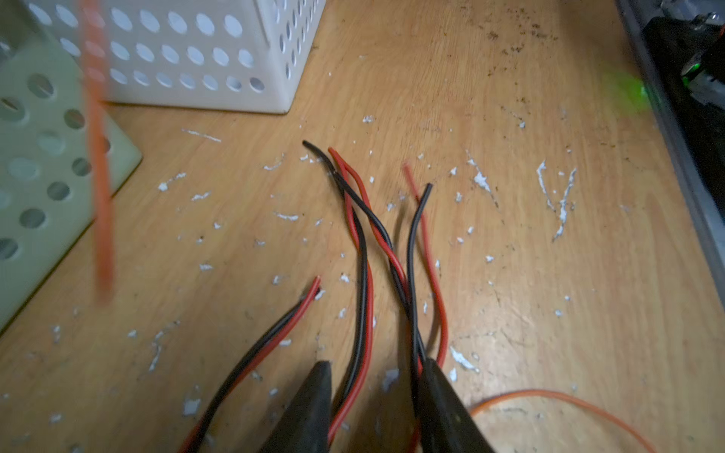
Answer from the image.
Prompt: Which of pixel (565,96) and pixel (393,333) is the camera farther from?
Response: Pixel (565,96)

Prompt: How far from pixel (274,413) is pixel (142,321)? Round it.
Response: 7 cm

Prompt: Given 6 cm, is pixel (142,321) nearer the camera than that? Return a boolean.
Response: False

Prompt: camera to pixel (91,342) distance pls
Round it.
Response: 11 cm

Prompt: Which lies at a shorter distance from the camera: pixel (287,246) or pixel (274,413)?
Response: Pixel (274,413)

